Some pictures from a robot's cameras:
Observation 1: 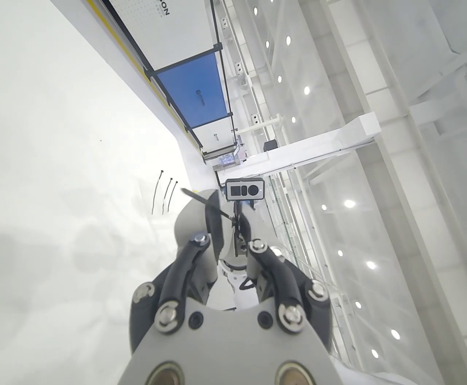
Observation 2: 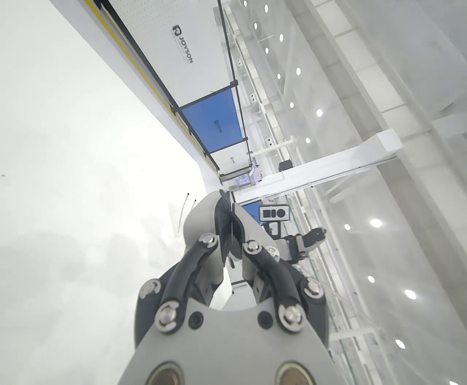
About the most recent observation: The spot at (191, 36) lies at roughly 1.31 m from the camera.
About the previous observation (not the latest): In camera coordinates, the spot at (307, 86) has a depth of 3.45 m.
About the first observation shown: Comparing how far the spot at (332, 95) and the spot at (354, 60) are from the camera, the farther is the spot at (332, 95).
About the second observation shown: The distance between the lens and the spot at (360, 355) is 3.76 m.
